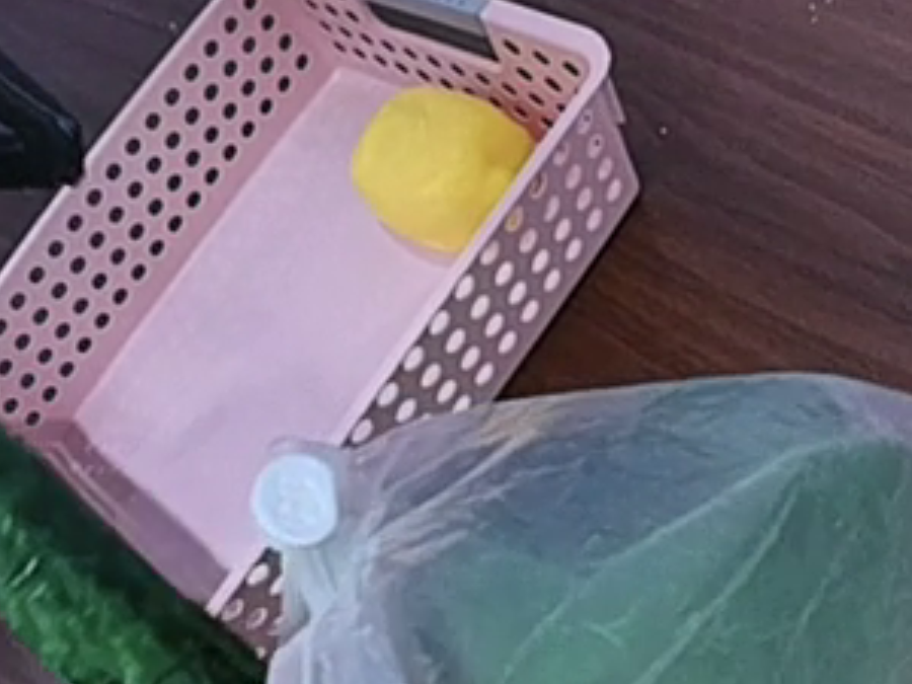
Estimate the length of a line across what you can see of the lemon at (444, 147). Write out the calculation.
Actual span ≈ 6.3 cm
Endpoints: (390, 230), (476, 101)
Span in the image = √((476 − 390)² + (230 − 101)²) = 155 px
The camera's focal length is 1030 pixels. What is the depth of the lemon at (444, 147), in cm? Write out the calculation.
Distance from the camera = focal length × actual span ÷ span in the image = 1030 × 6.3 ÷ 155 = 41.9 cm
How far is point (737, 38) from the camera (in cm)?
41.5
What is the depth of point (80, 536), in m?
0.148
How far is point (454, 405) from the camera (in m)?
0.387
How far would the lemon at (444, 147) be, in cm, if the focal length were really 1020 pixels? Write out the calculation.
Distance from the camera = focal length × actual span ÷ span in the image = 1020 × 6.3 ÷ 155 = 41.5 cm
